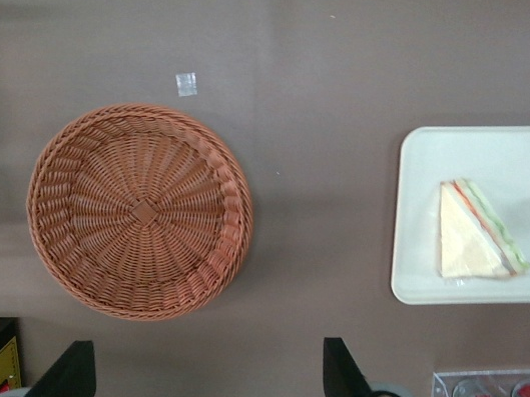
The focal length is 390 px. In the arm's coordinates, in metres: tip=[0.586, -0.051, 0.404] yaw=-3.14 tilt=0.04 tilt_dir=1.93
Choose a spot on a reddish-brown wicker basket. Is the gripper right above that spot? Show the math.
Reddish-brown wicker basket: at (139, 206)
Spot straight below the gripper: (220, 184)
Gap right in the picture ≈ -0.116 m
Gap up in the picture ≈ -0.032 m
Picture right, in the arm's axes = (cos(yaw), sin(yaw)) = (cos(-3.14), sin(-3.14)) = (-1.000, -0.002)
Picture up, in the arm's axes = (-sin(yaw), cos(yaw)) = (0.002, -1.000)
Move = gap right × picture right + gap up × picture up = -0.116 × (-1.000, -0.002) + (-0.032) × (0.002, -1.000) = (0.116, 0.032) m
New position = tip + move = (0.586, -0.051) + (0.116, 0.032) = (0.702, -0.019) m
Length of the move = √(0.116² + 0.032²) = 0.120 m
Lined up (within 0.02 m)? 0.120 ≥ 0.02, so no
